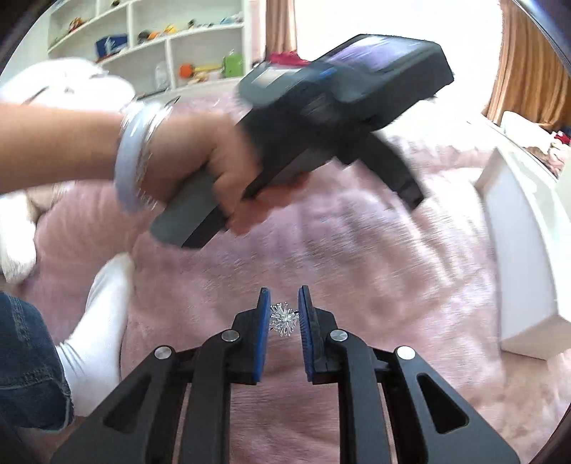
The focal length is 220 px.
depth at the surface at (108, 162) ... 107 millimeters
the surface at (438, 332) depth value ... 158 millimeters
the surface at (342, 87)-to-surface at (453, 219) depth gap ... 146 millimeters
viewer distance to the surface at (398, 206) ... 246 millimeters
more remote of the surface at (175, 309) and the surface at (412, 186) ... The surface at (175, 309)
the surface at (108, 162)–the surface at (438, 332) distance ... 307 millimeters
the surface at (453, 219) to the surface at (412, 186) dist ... 186 millimeters
